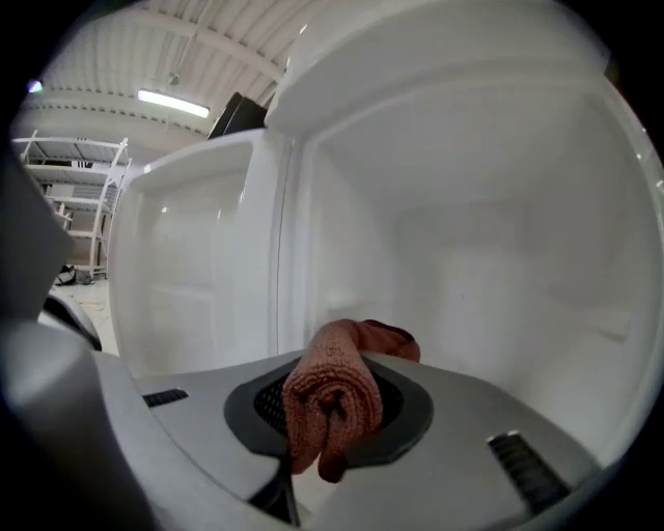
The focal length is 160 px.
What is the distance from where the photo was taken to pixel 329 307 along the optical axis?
14.1 cm

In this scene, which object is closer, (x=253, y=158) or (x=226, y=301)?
(x=253, y=158)

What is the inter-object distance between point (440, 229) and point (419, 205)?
4.7 centimetres

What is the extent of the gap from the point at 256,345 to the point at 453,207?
0.29 metres

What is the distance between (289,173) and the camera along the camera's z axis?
124mm

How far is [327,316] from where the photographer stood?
0.14m

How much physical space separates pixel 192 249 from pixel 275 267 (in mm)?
135

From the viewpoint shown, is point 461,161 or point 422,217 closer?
point 461,161

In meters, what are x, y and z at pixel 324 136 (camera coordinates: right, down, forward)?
(-0.008, -0.115, 0.116)

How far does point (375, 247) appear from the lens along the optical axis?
0.20 metres

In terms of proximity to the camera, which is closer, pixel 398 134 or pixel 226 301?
pixel 398 134

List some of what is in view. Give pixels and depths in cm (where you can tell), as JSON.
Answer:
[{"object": "cloth", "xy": [329, 388]}, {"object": "cabinet", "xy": [468, 238], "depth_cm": 17.5}]

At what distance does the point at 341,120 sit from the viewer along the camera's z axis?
103mm

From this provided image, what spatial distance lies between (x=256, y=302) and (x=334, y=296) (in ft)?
0.23

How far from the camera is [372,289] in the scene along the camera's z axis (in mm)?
199

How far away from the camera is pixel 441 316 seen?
0.19m

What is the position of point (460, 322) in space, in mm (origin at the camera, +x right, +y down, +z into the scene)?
(171, 76, 172)

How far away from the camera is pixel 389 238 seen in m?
0.23
